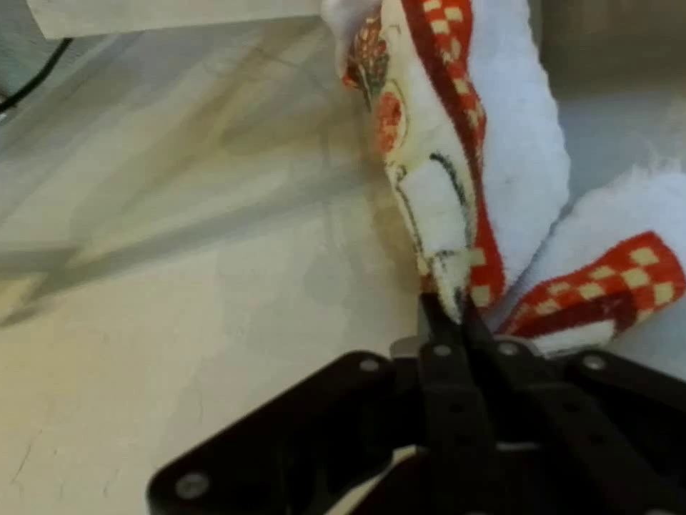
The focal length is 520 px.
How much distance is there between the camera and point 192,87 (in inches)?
23.89

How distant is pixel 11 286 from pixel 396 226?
1.025ft

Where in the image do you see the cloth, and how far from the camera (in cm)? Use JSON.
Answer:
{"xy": [465, 158], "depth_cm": 15.7}

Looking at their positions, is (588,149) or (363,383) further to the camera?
(588,149)

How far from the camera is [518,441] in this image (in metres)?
0.105

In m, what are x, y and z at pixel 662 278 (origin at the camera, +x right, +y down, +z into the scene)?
(0.099, 0.007, 0.160)

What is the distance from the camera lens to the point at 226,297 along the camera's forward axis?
1.000 ft

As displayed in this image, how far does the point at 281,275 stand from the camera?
30.1 cm

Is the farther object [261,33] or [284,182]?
[261,33]

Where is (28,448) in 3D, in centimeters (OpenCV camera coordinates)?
(-16.3, 9.9, 27.6)

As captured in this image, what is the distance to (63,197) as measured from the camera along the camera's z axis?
0.504 metres

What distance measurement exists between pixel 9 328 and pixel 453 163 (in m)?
0.347

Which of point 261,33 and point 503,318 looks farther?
point 261,33

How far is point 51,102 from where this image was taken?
0.811 m

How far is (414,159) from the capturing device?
0.161 m

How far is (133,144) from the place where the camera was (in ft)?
1.771

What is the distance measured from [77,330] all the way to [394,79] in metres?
0.270

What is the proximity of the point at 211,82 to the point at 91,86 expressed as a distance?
0.310m
